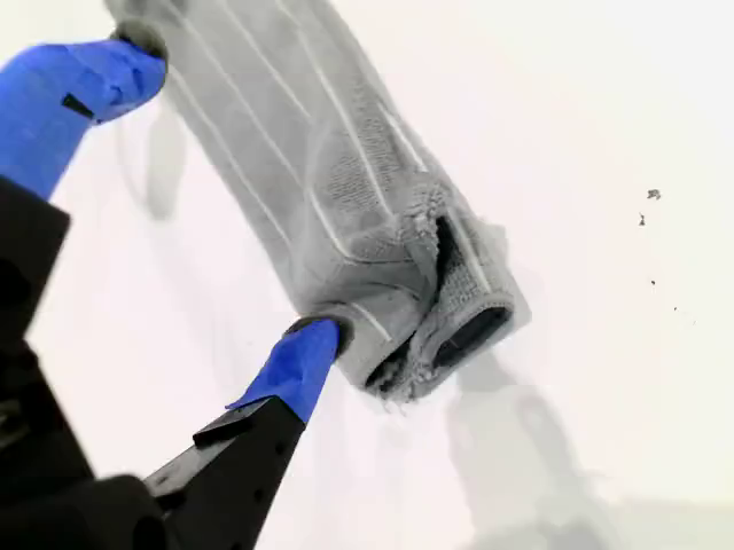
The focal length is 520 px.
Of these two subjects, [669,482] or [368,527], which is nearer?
[669,482]

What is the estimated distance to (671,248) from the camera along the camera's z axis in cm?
15.4

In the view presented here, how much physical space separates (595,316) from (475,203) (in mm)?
55

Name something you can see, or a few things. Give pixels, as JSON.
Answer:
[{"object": "towel", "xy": [334, 172]}]

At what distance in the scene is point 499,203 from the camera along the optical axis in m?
0.179

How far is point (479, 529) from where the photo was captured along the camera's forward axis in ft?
0.624

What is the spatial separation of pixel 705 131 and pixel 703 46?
0.077ft

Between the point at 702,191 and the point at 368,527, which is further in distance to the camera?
the point at 368,527

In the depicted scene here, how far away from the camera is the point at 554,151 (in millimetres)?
168

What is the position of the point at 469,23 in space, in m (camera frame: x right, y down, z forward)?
(0.034, -0.086, 0.178)

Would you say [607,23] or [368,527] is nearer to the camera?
[607,23]

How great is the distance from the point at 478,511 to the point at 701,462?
7.6 centimetres

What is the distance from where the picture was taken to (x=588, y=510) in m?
0.171

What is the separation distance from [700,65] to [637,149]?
0.088 feet

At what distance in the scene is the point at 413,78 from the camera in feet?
0.621

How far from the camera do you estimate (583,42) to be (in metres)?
0.161

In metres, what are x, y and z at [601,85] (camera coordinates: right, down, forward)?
(0.070, -0.058, 0.159)

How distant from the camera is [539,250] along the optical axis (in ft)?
0.570
